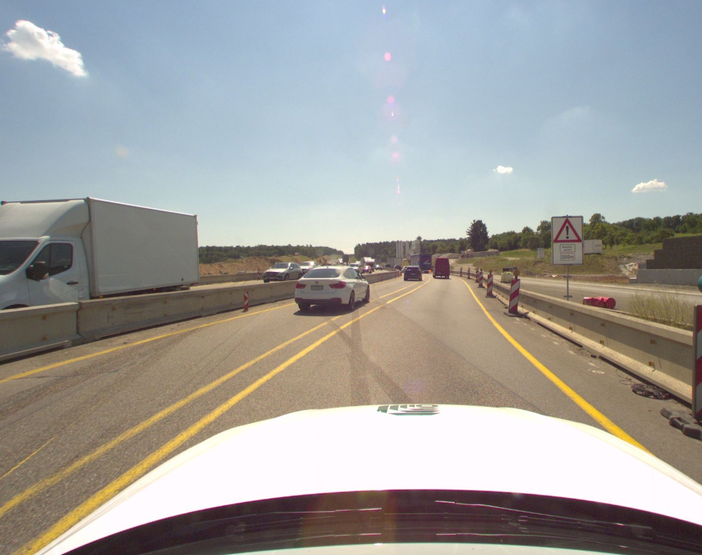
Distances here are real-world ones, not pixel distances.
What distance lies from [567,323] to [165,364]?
7.69m

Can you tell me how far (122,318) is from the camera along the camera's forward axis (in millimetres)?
9074

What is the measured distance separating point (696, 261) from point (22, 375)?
4314 centimetres

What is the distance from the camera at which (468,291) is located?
2297cm

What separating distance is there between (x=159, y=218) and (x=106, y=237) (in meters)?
1.86

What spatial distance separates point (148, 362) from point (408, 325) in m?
5.50

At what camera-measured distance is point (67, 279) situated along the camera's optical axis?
932 cm

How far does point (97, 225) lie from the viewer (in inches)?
397

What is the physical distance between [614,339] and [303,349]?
207 inches

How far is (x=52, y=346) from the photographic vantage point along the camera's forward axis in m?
7.43

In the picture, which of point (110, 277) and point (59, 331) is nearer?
point (59, 331)

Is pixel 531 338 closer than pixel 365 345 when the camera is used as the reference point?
No

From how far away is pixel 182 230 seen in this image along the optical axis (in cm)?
1310

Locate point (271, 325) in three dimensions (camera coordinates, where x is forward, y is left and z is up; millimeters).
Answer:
(9709, 1882, -1178)

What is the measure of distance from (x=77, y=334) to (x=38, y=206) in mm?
4613

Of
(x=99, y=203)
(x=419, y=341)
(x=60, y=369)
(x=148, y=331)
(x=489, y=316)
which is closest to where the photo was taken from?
(x=60, y=369)

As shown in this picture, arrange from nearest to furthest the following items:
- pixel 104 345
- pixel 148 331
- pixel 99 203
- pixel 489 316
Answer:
pixel 104 345 < pixel 148 331 < pixel 99 203 < pixel 489 316

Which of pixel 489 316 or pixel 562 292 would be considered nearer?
pixel 489 316

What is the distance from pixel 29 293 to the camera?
28.0 feet

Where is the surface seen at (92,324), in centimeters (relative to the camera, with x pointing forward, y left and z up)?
(837, 508, -92)

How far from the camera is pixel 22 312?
6954 mm

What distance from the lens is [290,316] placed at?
11428 millimetres

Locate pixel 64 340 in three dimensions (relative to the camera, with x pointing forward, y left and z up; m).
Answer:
(7.74, 5.14, -1.12)
